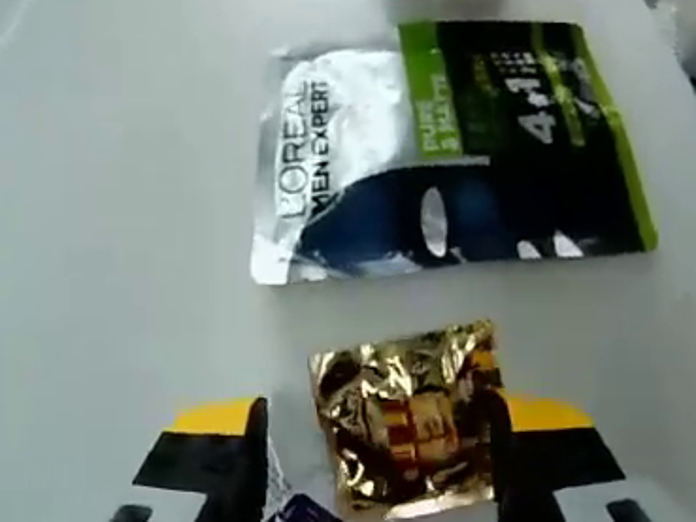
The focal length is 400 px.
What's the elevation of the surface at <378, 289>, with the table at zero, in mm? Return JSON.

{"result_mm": 0}

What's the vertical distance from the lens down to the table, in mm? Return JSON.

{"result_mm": 137}

